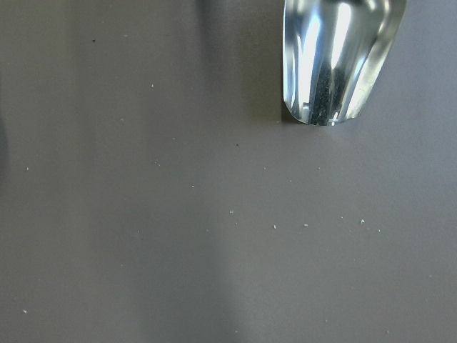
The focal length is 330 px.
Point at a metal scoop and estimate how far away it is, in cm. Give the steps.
Location: (337, 41)
Opposite edges: (283, 62), (383, 62)
Size in pixels = 383 - 283 = 100 px
True size ≈ 8.5 cm
Depth = focal length · true size / size in pixels = 330 · 8.5 / 100 = 28.1 cm
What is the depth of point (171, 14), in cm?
31.5
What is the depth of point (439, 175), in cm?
31.1
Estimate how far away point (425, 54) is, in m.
0.309
